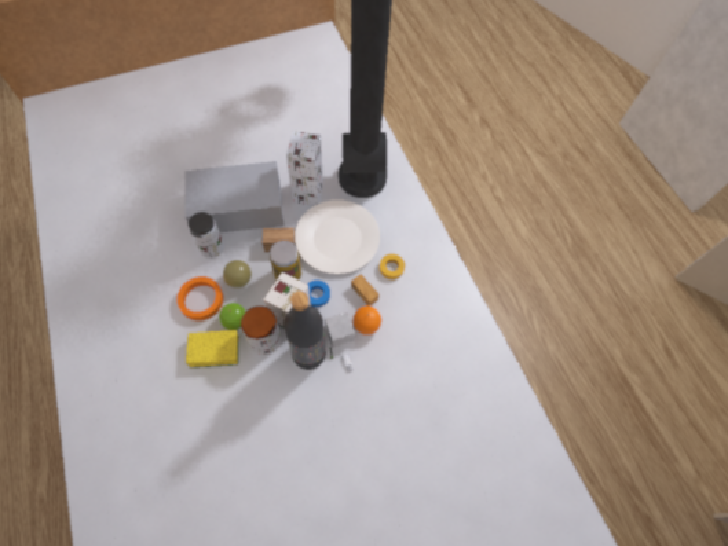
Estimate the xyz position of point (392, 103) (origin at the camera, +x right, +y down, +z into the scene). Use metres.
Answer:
(0.152, -0.890, 2.726)

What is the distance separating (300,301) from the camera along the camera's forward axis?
88.7 centimetres

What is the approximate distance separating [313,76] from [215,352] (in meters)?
0.889

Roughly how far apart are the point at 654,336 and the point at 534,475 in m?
1.422

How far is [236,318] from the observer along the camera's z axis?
1.132 meters

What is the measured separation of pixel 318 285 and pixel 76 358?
562mm

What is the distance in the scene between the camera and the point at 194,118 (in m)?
1.449

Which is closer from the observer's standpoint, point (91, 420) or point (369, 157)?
point (91, 420)

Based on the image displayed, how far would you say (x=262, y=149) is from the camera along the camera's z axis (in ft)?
4.623

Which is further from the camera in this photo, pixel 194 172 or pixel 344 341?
pixel 194 172

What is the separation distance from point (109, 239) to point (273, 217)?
1.363 feet

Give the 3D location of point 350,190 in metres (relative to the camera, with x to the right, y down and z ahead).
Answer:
(-0.035, -0.211, 1.327)

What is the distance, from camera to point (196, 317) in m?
1.159

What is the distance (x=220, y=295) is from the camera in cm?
118.6

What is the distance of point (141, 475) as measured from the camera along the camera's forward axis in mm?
1031

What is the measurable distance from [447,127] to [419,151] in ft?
0.740

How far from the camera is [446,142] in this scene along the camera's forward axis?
2621 mm

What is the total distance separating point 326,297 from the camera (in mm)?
1199

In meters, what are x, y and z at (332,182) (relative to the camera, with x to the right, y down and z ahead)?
(-0.084, -0.240, 1.368)

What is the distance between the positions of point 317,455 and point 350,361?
0.681 ft
